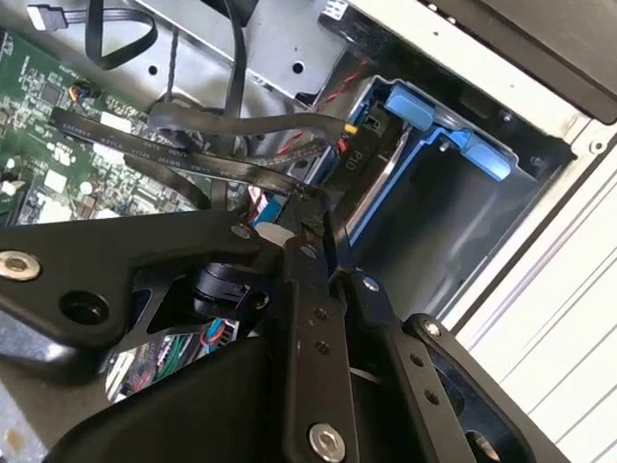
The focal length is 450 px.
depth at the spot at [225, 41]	0.202m.
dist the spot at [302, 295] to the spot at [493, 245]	0.097m.
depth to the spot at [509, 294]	0.341m.
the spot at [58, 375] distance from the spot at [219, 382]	0.024m.
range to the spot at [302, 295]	0.096m.
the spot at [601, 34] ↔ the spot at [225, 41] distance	0.143m.
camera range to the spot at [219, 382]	0.074m.
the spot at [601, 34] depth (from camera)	0.131m.
